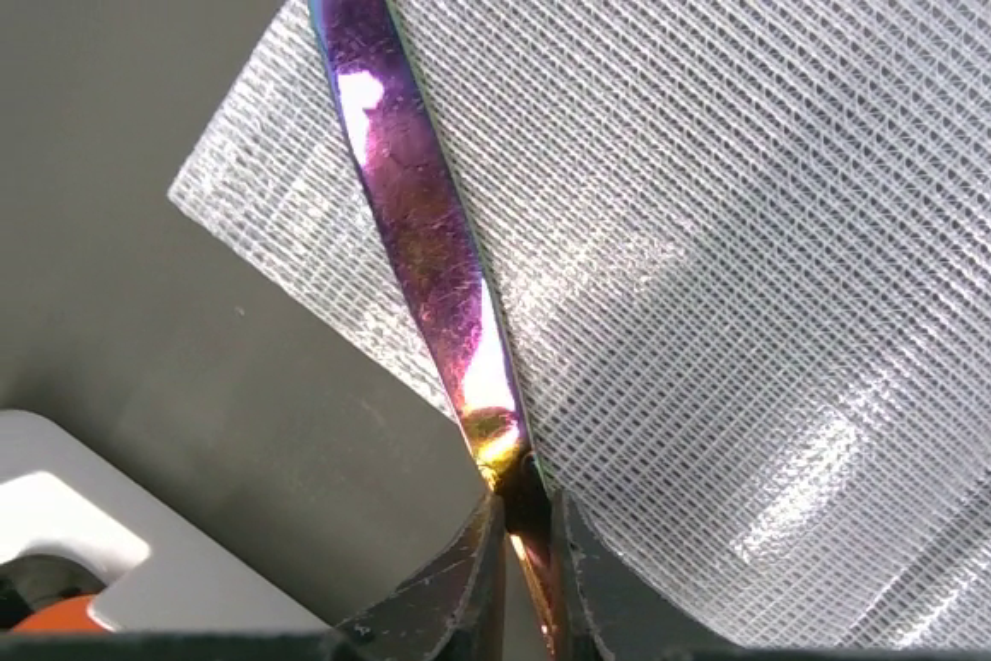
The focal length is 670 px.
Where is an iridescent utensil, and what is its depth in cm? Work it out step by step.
Position in the image: (393, 140)
Endpoints: (419, 327), (495, 300)
Size in the image = sqrt((495 - 419)^2 + (327 - 300)^2) = 81 px
Real size ≈ 1.7 cm
Distance from the camera = focal length * real size / size in the image = 670 * 1.7 / 81 = 14.1 cm
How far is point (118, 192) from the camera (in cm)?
14.3
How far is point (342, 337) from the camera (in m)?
0.15
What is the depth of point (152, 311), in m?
0.15
